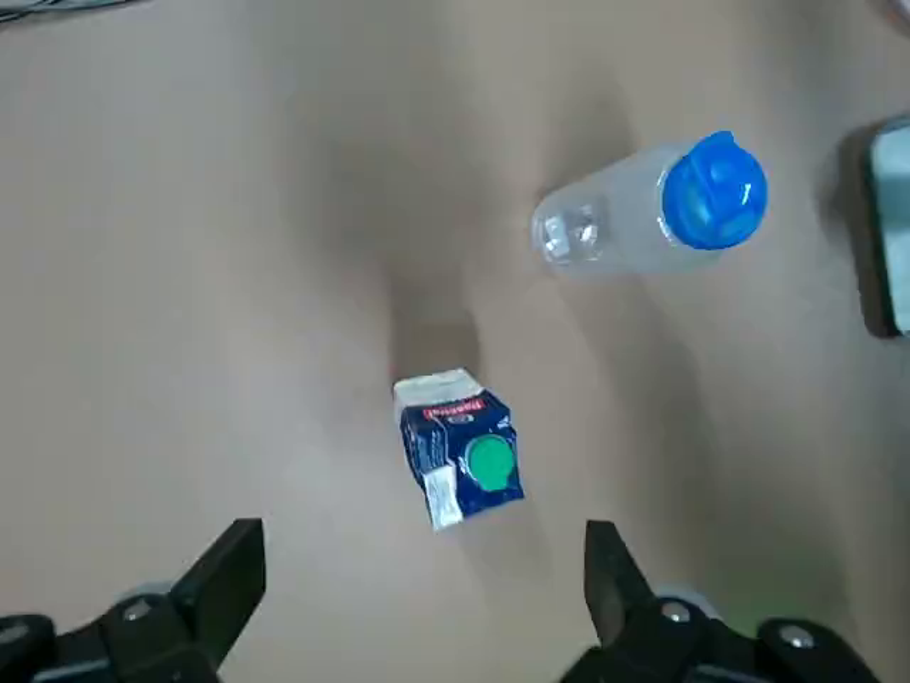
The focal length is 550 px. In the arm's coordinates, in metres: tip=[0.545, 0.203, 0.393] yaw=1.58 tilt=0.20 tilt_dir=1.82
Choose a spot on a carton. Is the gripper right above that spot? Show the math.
Carton: at (458, 453)
Going straight down, the gripper lands at: (378, 369)
Error right in the picture ≈ 0.046 m
Error up in the picture ≈ -0.034 m
Picture right, in the arm's axes = (cos(yaw), sin(yaw)) = (cos(1.58), sin(1.58)) = (-0.009, 1.000)
Picture up, in the arm's axes = (-sin(yaw), cos(yaw)) = (-1.000, -0.009)
Move = error right × picture right + error up × picture up = 0.046 × (-0.009, 1.000) + (-0.034) × (-1.000, -0.009) = (0.034, 0.046) m
Goal = tip + move = (0.545, 0.203) + (0.034, 0.046) = (0.579, 0.249) m
Length of the move = √(0.034² + 0.046²) = 0.057 m
Lined up (within 0.02 m)? 0.057 ≥ 0.02, so no
